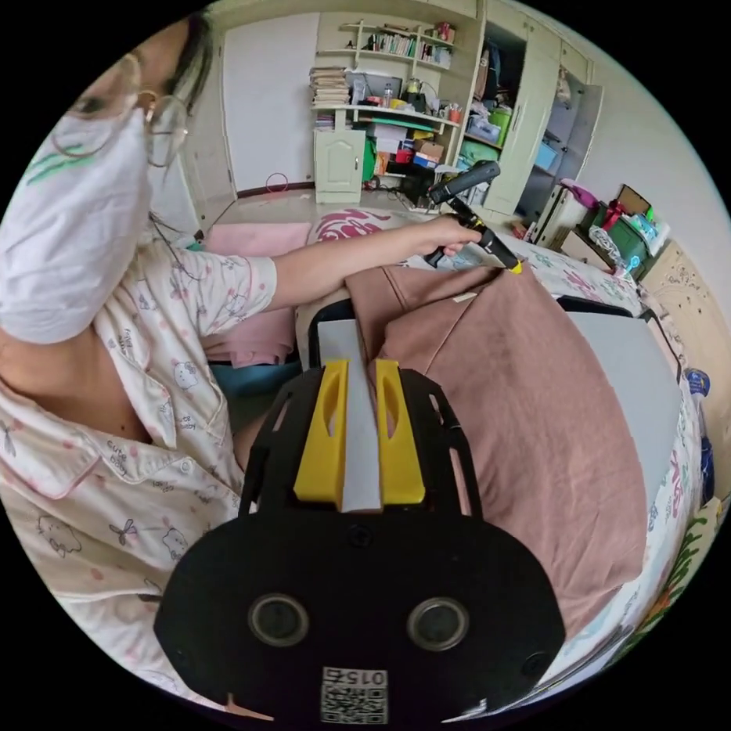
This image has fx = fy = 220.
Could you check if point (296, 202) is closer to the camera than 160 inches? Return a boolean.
True

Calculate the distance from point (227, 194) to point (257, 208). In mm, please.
661 millimetres or so.

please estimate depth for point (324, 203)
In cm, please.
The depth is 228.0 centimetres.

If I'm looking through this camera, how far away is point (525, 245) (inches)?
28.0 inches.

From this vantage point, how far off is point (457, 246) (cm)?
Maybe 38.8 centimetres.

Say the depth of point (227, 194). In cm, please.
214.6 centimetres, roughly.

